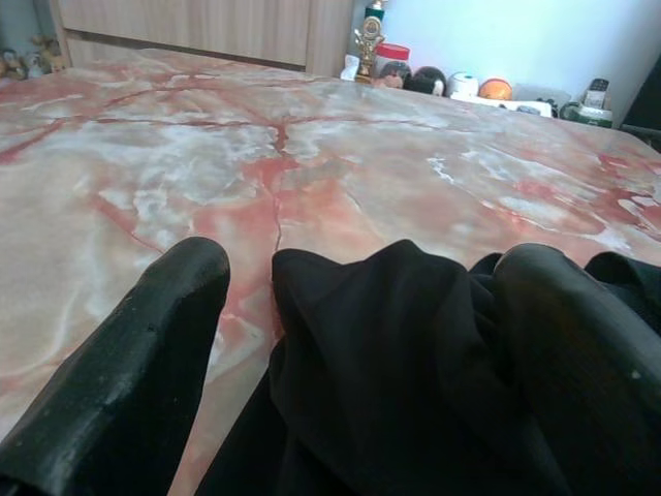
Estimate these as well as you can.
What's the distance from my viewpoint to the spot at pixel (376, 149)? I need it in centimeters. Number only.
40.0
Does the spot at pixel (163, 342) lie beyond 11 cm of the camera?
no
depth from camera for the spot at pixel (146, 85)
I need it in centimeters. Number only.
49.9
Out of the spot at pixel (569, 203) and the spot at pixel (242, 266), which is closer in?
spot at pixel (242, 266)
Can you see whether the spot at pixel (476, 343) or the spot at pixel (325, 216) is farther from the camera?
spot at pixel (325, 216)
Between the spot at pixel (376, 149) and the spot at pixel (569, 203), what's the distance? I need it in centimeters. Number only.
17.9
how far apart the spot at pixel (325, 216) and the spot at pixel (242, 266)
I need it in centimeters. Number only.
7.7
